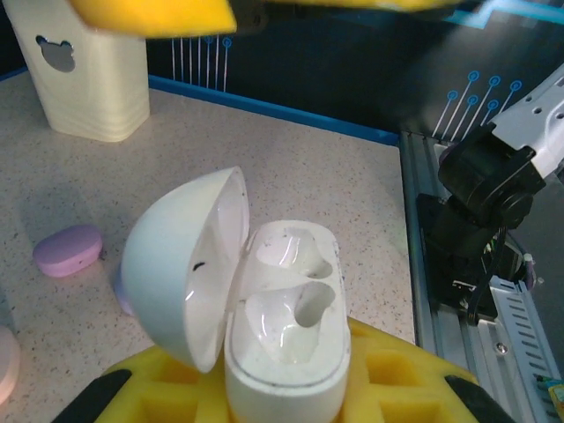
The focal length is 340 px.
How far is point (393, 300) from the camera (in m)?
0.362
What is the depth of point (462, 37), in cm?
55.5
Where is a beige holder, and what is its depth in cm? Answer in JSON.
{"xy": [88, 79], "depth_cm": 43.5}
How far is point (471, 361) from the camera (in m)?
0.320
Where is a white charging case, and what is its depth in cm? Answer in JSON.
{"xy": [284, 326], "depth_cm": 5.6}
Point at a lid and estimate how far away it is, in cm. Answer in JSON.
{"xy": [176, 264], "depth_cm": 4.8}
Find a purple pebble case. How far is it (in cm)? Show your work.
Location: (68, 249)
Edges: (59, 231), (79, 270)
Apparent size = √((79 − 59)² + (270 − 231)²) = 44 px
Physical size ≈ 4.4 cm
Distance = focal length × physical size ÷ apparent size = 340 × 4.4 ÷ 44 = 34.0 cm
